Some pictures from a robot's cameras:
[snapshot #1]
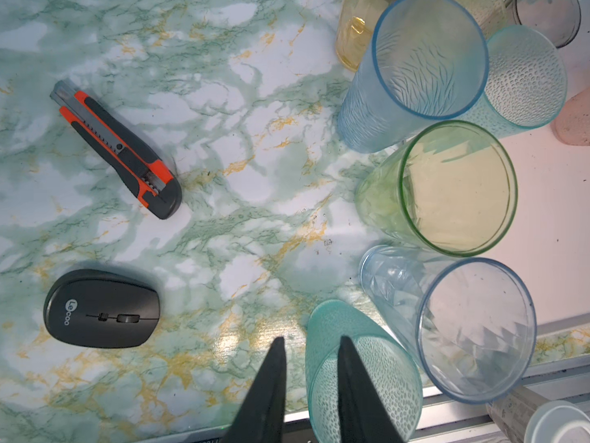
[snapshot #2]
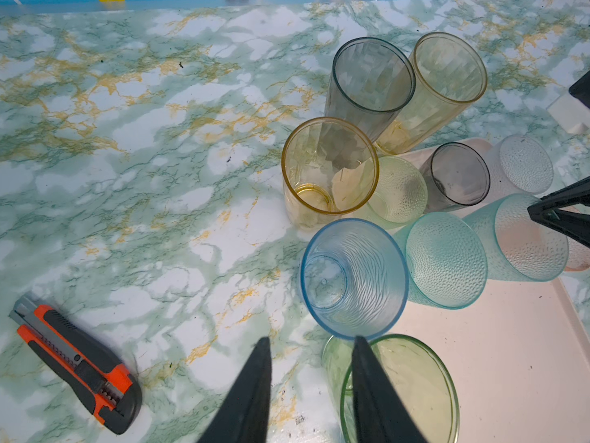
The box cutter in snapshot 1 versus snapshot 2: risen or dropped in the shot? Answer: Risen.
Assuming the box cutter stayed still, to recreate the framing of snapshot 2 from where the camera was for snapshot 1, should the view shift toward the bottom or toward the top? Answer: Toward the top.
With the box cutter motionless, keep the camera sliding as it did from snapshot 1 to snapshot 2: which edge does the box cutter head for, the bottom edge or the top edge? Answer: The bottom edge.
